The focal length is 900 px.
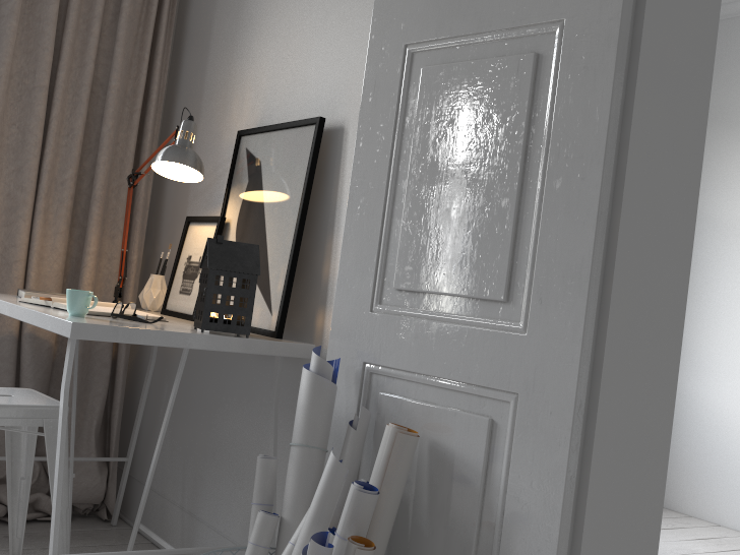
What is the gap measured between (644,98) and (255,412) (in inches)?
58.1

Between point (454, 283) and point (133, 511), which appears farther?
point (133, 511)

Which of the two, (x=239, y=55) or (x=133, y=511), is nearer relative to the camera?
(x=239, y=55)

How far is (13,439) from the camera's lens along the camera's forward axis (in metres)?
2.61

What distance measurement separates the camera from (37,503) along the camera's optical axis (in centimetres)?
314

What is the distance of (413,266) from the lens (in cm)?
193

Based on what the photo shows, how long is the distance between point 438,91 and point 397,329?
1.70 feet

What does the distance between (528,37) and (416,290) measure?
1.85ft

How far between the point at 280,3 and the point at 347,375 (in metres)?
1.37

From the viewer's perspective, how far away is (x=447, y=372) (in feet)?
6.00

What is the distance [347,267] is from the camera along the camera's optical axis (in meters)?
2.07

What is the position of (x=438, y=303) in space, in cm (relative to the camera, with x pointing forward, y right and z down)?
(187, 14, 5)

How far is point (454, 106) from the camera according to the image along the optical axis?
189 centimetres

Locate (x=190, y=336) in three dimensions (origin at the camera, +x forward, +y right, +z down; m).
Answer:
(2.15, -0.43, 0.14)

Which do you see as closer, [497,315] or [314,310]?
[497,315]

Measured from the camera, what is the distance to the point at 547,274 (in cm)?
168

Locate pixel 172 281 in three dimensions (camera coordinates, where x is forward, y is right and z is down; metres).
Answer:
(2.95, -0.65, 0.01)

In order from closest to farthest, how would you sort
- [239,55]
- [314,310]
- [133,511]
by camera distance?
1. [314,310]
2. [239,55]
3. [133,511]

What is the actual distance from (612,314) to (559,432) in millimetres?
235

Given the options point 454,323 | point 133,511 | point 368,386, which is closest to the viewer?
point 454,323

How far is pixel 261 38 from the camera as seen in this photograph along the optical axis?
2.91 m

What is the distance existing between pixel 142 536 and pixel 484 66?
2.11m

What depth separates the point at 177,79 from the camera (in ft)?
11.3
